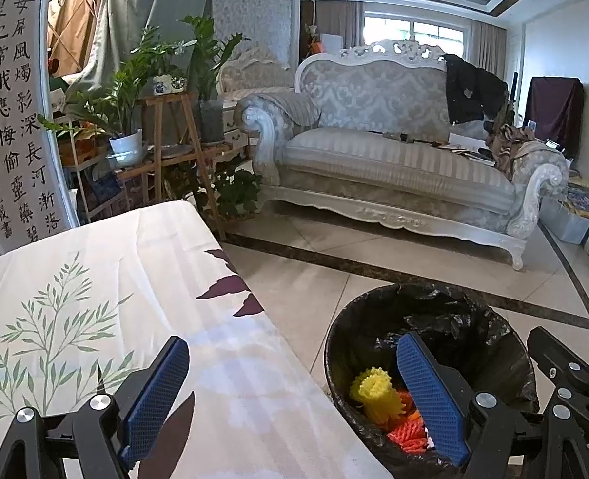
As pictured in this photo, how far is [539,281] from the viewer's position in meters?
1.27

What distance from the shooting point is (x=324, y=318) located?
1.10 m

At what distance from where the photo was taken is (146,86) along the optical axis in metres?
1.08

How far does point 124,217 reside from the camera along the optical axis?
1.378ft

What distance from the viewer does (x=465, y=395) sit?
0.07 metres

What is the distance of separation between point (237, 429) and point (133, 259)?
9.72 inches

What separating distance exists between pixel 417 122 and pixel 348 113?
1.551 ft

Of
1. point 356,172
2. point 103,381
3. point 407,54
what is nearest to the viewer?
point 103,381

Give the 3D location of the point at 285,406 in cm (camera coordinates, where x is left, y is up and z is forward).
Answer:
(0.6, -11.3, 18.1)

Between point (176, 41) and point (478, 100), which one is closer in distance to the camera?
point (176, 41)

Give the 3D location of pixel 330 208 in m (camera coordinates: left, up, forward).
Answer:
(-0.201, 0.175, 1.648)

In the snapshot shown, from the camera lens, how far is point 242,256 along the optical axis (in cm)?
143.3

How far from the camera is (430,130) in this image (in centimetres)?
176.4

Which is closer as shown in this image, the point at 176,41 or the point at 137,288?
the point at 137,288

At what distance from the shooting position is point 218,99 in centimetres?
131.6

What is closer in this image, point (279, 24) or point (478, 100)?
point (478, 100)

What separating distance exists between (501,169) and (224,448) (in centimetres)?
171.3

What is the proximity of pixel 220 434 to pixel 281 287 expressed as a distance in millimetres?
1085

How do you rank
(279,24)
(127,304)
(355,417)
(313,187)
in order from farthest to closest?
(279,24)
(313,187)
(127,304)
(355,417)

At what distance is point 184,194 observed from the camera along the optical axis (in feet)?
4.45

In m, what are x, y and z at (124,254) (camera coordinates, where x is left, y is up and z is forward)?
(0.213, -0.016, 0.333)

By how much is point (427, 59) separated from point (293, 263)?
1.75 m

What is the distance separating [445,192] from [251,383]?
142.4cm
